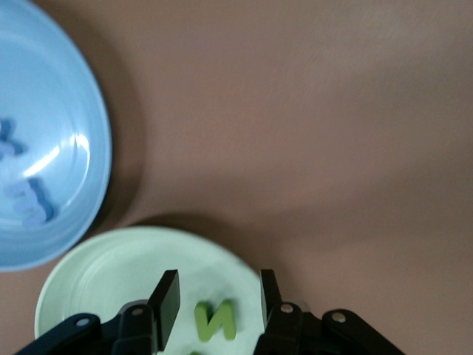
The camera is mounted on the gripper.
Input: The green letter at [222, 318] stays put; if you carried the green plate at [115, 269] there, would you move it right or left across the image?
Output: right
Input: In the image, which vertical direction moves the gripper away from the green letter at [222, 318]?
Output: up
